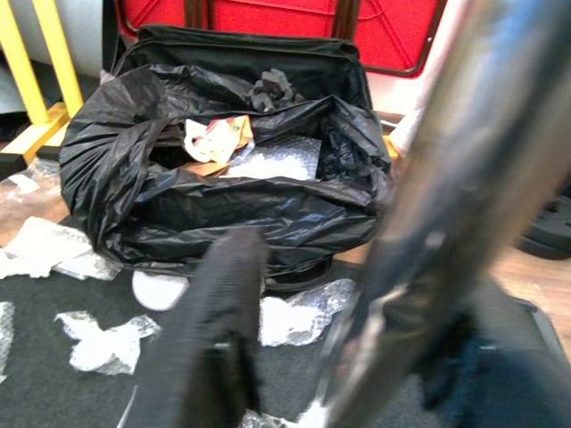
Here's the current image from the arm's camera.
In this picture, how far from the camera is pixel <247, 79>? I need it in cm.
About 76.8 centimeters.
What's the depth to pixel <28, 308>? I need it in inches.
About 21.9 inches.
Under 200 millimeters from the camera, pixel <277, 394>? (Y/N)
N.
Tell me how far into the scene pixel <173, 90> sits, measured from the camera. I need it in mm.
About 734 millimeters.
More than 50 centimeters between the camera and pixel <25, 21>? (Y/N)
Y.
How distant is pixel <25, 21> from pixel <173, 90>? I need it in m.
About 0.398 meters.
